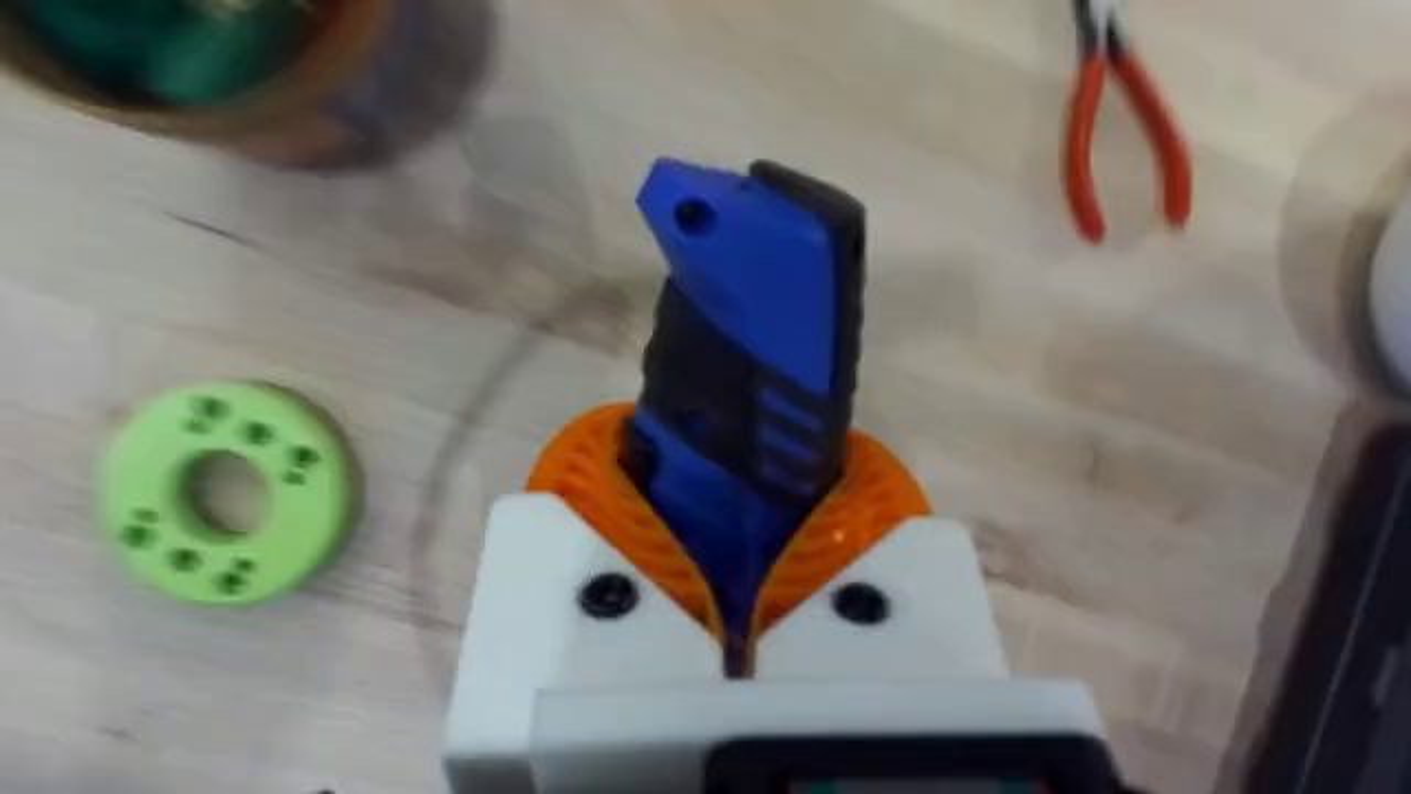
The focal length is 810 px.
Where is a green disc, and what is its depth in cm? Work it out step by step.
Pixel: (208, 565)
Opposite edges: (227, 384), (227, 603)
Size in pixels = 603 - 384 = 219 px
True size ~ 8.7 cm
Depth = focal length * true size / size in pixels = 810 * 8.7 / 219 = 32.2 cm
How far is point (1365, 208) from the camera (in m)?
0.407
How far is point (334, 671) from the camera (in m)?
0.347
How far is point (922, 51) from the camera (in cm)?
36.6
